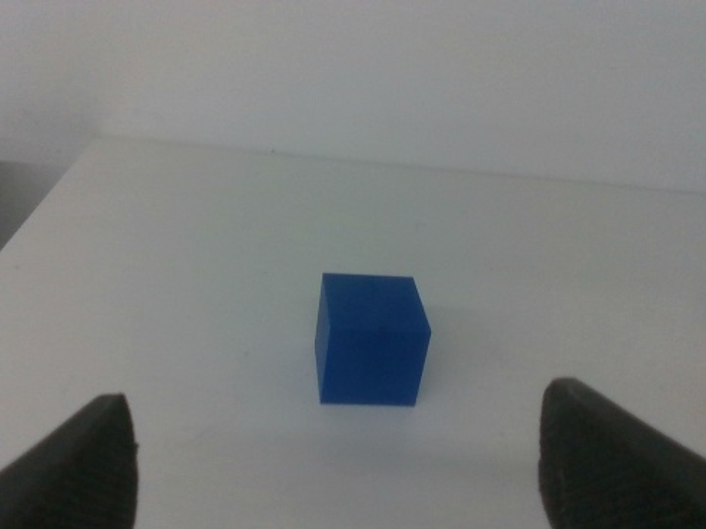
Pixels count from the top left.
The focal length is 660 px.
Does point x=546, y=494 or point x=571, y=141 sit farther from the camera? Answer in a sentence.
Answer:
Point x=571, y=141 sits farther back.
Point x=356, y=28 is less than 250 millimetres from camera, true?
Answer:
No.
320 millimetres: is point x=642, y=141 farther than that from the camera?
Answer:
Yes.
